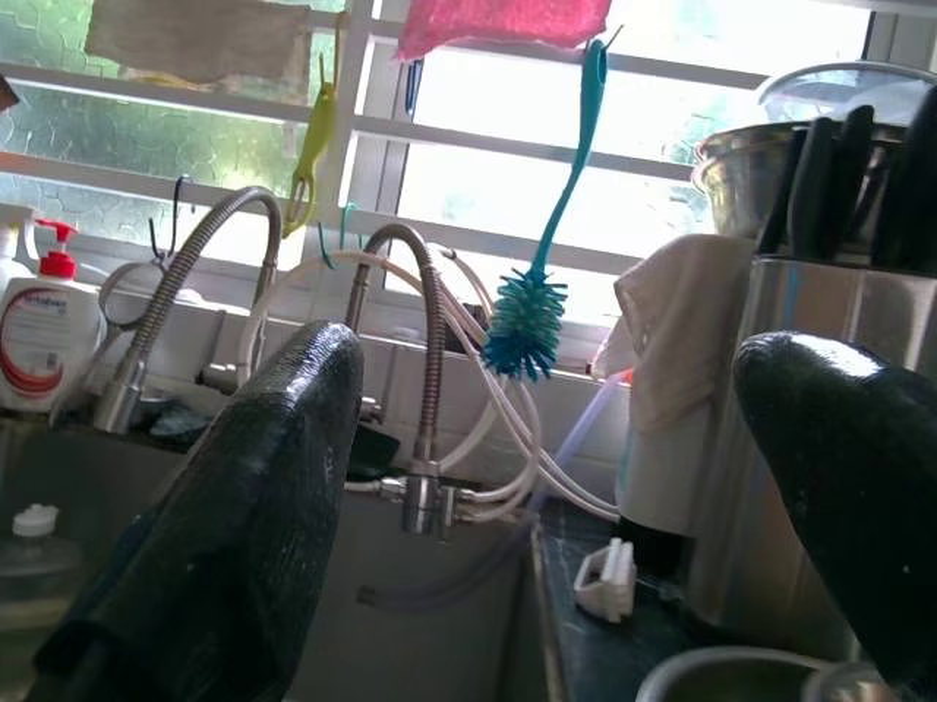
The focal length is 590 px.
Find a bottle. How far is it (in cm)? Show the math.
Position in the image: (50, 318)
Edges: (51, 221), (51, 405)
Size in the image = 405 - 221 = 184 px
Actual size: about 18.8 cm
Depth = focal length * actual size / size in the image = 590 * 18.8 / 184 = 60.3 cm
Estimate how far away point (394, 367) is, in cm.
57.0
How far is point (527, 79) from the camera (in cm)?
65.7
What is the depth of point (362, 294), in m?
0.56
